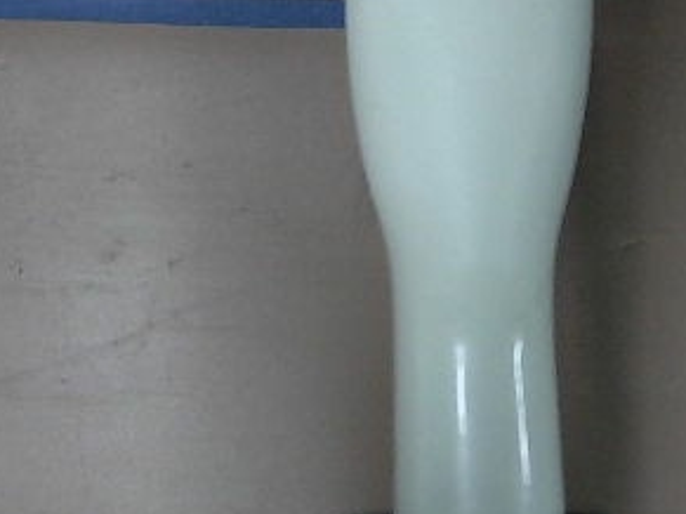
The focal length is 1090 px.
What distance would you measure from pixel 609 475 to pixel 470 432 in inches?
9.41

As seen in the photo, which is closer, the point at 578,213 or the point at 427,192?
the point at 427,192

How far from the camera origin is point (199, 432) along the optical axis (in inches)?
14.90

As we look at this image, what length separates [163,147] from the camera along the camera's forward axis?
362 mm

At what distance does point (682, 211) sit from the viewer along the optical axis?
362 millimetres

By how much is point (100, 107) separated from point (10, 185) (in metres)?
0.039

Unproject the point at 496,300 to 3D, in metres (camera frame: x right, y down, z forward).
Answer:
(0.022, 0.006, 0.158)

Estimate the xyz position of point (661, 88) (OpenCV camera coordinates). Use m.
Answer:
(0.106, -0.056, 0.355)

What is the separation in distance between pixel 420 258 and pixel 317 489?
23.4 centimetres

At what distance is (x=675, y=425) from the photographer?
37.5cm

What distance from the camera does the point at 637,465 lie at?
377 mm

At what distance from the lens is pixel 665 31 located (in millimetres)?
352

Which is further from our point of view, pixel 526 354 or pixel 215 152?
pixel 215 152

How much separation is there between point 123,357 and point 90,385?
1.5cm

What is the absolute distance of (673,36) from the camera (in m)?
0.352

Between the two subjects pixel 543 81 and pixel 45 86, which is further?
pixel 45 86

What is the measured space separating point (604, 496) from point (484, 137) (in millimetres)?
252

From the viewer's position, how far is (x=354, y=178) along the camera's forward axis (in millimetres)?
362

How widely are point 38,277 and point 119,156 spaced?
1.91 inches

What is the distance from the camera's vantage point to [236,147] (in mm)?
361

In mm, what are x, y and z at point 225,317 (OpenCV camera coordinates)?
(-39, 20, 371)
